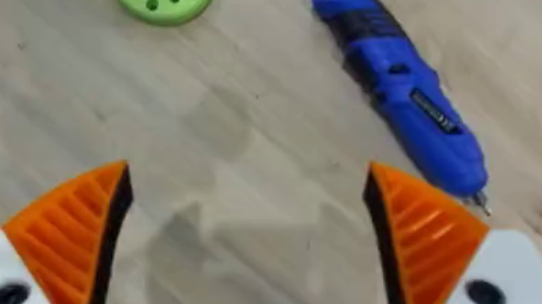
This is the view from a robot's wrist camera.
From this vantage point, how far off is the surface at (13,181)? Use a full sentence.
From the lens, the surface at (13,181) is about 38.8 centimetres away.
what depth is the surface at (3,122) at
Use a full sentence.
From where the picture was taken, the surface at (3,122) is about 39.2 centimetres away.
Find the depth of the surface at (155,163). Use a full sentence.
The scene depth at the surface at (155,163) is 40.5 centimetres.
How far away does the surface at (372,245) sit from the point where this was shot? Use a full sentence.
Looking through the camera, the surface at (372,245) is about 42.2 centimetres away.
